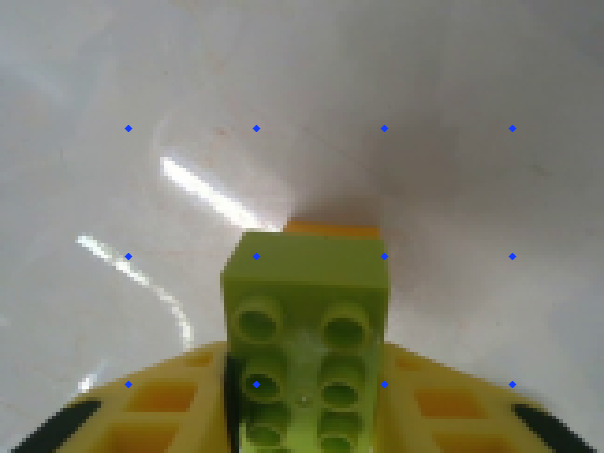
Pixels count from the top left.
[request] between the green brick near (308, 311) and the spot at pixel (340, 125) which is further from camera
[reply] The spot at pixel (340, 125)
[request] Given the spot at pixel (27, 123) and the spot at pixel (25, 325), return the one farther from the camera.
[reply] The spot at pixel (25, 325)
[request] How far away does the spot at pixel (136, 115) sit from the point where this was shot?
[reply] About 12.1 cm
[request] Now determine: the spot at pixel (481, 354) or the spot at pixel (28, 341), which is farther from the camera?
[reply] The spot at pixel (28, 341)
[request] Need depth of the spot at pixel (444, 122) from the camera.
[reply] About 10.4 cm
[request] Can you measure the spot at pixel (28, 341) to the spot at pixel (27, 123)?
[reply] About 12.0 cm
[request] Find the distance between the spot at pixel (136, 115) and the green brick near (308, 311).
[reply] About 9.1 cm
